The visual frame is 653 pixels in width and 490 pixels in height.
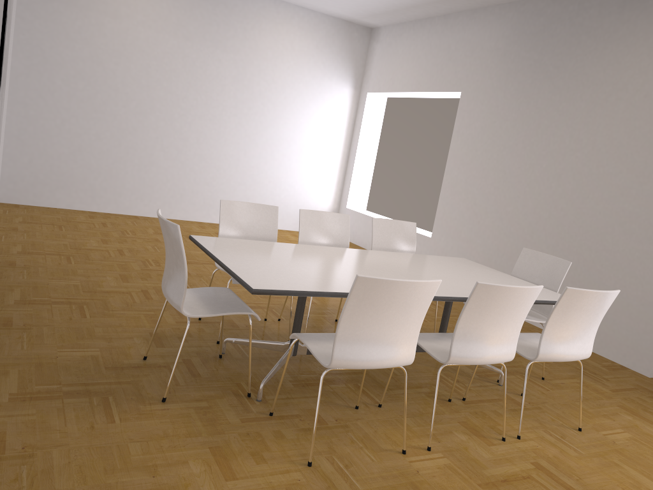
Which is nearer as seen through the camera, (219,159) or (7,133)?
(7,133)

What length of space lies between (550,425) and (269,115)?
21.4ft

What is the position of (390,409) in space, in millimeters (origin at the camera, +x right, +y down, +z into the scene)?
(378, 1043, 3336)

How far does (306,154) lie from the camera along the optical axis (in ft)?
30.4

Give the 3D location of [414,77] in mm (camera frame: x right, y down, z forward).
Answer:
(1273, -2259, 8209)

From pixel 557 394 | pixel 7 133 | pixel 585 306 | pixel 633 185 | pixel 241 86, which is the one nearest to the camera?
pixel 585 306

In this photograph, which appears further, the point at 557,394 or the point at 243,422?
the point at 557,394

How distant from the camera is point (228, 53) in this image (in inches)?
329

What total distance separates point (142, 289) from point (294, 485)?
2825 mm

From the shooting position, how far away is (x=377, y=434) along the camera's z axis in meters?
3.01

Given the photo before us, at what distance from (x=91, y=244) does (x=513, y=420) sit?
4.60 metres

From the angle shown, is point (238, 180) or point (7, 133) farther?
point (238, 180)

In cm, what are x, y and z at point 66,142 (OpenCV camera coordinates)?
(-350, -122, 762)

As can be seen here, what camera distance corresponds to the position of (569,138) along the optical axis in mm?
5798

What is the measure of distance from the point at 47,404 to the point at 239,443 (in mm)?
947

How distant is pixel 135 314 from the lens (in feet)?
13.7

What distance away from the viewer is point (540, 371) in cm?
452

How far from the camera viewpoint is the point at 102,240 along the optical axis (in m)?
6.29

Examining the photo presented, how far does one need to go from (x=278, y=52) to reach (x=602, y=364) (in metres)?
6.27

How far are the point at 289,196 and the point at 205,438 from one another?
6.81 metres

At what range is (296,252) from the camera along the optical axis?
380 centimetres

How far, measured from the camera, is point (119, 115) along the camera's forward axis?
7841 millimetres

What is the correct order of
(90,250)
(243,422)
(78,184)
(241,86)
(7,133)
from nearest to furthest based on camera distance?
1. (243,422)
2. (90,250)
3. (7,133)
4. (78,184)
5. (241,86)
